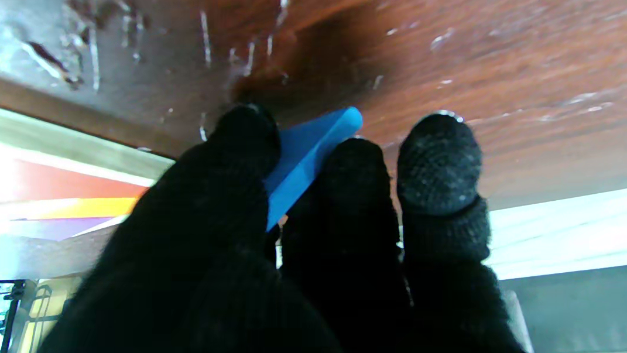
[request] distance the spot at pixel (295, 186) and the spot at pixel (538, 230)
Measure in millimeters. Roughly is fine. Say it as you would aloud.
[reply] Three hundred sixty millimetres
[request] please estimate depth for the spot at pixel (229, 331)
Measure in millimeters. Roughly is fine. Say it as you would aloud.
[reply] Fifty-five millimetres
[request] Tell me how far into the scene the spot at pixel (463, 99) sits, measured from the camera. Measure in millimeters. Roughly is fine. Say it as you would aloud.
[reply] One hundred eleven millimetres
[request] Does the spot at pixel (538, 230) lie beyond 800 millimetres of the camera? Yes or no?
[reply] No
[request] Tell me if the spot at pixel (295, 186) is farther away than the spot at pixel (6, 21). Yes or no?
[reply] Yes
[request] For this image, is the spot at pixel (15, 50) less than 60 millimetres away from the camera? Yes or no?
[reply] No
